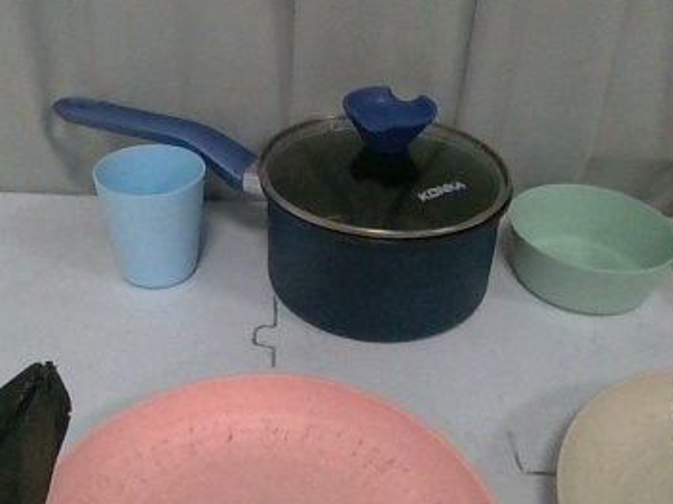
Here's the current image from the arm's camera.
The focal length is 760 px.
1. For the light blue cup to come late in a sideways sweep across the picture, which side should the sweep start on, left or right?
right
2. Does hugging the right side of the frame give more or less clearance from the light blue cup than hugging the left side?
more
